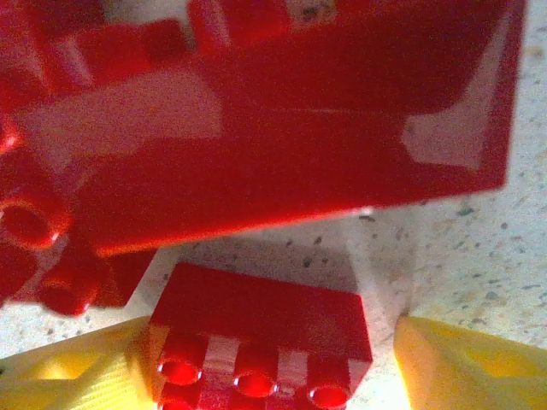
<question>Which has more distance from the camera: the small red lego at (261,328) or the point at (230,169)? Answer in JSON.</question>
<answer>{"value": "small red lego at (261,328)"}</answer>
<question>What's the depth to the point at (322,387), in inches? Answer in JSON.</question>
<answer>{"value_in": 2.6}</answer>
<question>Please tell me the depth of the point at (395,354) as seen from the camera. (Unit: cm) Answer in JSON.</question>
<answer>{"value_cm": 9.5}</answer>
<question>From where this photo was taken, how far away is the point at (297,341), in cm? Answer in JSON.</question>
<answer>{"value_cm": 7.2}</answer>
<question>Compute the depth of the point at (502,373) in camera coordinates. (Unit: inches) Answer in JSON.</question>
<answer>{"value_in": 2.8}</answer>
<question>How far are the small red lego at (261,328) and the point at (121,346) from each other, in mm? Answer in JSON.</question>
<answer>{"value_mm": 30}</answer>
